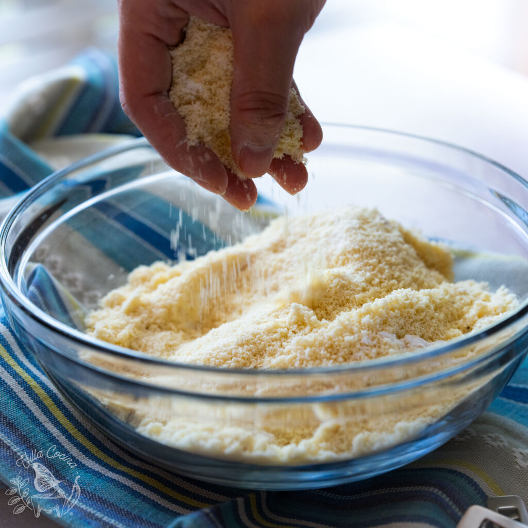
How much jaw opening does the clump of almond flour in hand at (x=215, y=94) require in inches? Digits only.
1.9
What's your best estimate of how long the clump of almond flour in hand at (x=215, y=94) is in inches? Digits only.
2.9
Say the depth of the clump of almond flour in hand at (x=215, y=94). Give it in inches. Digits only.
16.1
